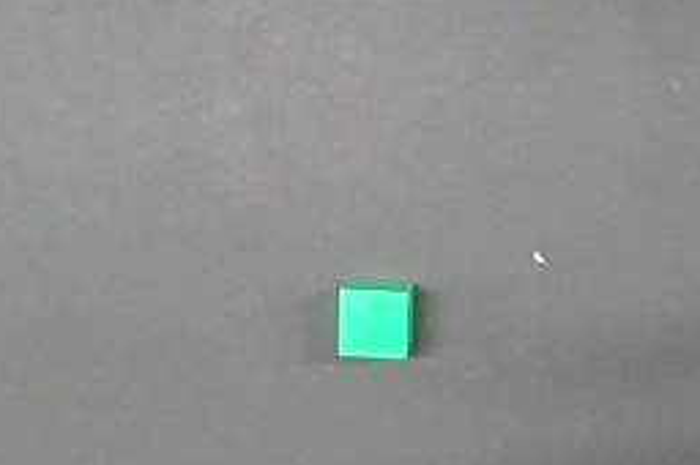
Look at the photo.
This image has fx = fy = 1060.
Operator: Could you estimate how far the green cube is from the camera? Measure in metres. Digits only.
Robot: 0.553
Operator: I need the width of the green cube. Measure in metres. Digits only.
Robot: 0.042
